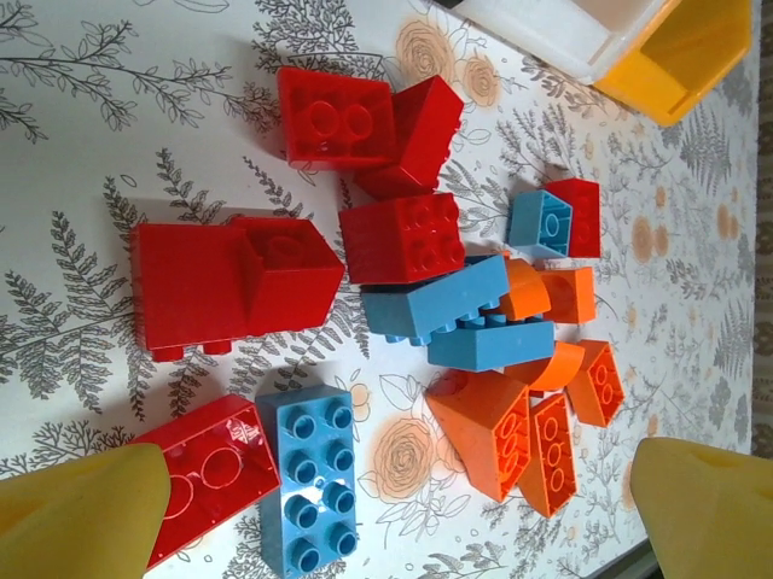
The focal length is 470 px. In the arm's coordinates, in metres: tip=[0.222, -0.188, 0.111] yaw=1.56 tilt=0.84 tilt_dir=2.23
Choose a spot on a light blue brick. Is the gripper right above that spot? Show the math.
Light blue brick: at (489, 343)
Spot straight below the gripper: (242, 404)
Gap right in the image ≈ 0.113 m
Gap up in the image ≈ 0.013 m
Image right, in the arm's axes = (cos(yaw), sin(yaw)) = (cos(1.56), sin(1.56)) = (0.011, 1.000)
Image up, in the arm's axes = (-sin(yaw), cos(yaw)) = (-1.000, 0.011)
Move = gap right × image right + gap up × image up = 0.113 × (0.011, 1.000) + 0.013 × (-1.000, 0.011) = (-0.012, 0.113) m
Goal = tip + move = (0.222, -0.188) + (-0.012, 0.113) = (0.210, -0.075) m
Length of the move = √((-0.012)² + 0.113²) = 0.114 m
Lined up (within 0.02 m)? 0.114 ≥ 0.02, so no
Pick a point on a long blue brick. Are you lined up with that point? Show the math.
Long blue brick: at (414, 310)
Spot straight below the gripper: (242, 404)
Gap right in the image ≈ 0.066 m
Gap up in the image ≈ 0.029 m
Image right, in the arm's axes = (cos(yaw), sin(yaw)) = (cos(1.56), sin(1.56)) = (0.011, 1.000)
Image up, in the arm's axes = (-sin(yaw), cos(yaw)) = (-1.000, 0.011)
Move = gap right × image right + gap up × image up = 0.066 × (0.011, 1.000) + 0.029 × (-1.000, 0.011) = (-0.028, 0.066) m
Goal = tip + move = (0.222, -0.188) + (-0.028, 0.066) = (0.194, -0.122) m
Length of the move = √((-0.028)² + 0.066²) = 0.072 m
Lined up (within 0.02 m)? 0.072 ≥ 0.02, so no
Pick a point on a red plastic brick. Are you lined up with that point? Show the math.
Red plastic brick: at (401, 240)
Spot straight below the gripper: (242, 404)
Gap right in the image ≈ 0.053 m
Gap up in the image ≈ 0.055 m
Image right, in the arm's axes = (cos(yaw), sin(yaw)) = (cos(1.56), sin(1.56)) = (0.011, 1.000)
Image up, in the arm's axes = (-sin(yaw), cos(yaw)) = (-1.000, 0.011)
Move = gap right × image right + gap up × image up = 0.053 × (0.011, 1.000) + 0.055 × (-1.000, 0.011) = (-0.054, 0.054) m
Goal = tip + move = (0.222, -0.188) + (-0.054, 0.054) = (0.168, -0.134) m
Length of the move = √((-0.054)² + 0.054²) = 0.076 m
Lined up (within 0.02 m)? 0.076 ≥ 0.02, so no
